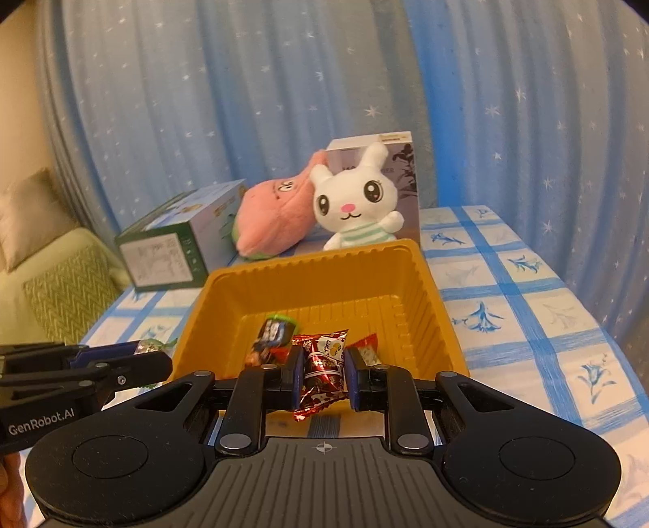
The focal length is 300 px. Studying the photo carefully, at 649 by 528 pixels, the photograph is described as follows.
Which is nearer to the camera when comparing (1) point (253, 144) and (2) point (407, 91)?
(2) point (407, 91)

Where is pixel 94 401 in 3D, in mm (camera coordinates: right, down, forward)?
(-104, 55, 101)

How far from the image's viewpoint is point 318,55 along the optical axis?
565 millimetres

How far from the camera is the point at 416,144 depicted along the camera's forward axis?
22.59 inches

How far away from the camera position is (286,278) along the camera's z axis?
1.259ft

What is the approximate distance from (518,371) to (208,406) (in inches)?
11.76

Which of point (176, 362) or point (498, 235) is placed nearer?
point (176, 362)

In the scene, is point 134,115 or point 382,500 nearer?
point 382,500

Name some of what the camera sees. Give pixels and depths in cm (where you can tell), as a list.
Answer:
- red foil snack packet (322, 366): 13.2 cm
- pink plush toy (275, 211): 50.1 cm
- white plush rabbit (357, 199): 38.8 cm
- red-wrapped snack (367, 349)
- dark blue snack pack (271, 335): 34.6 cm
- green sofa (48, 276)

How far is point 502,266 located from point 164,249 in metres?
0.556

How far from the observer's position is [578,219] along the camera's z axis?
0.490 meters

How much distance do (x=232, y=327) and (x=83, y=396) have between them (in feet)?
0.956

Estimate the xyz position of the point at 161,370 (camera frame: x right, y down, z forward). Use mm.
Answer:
(-91, 50, 148)

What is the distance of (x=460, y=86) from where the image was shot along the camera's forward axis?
50.0 cm

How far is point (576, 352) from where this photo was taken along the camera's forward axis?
245mm

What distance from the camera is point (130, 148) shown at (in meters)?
0.889

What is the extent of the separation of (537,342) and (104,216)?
155.6 cm

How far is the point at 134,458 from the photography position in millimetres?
44
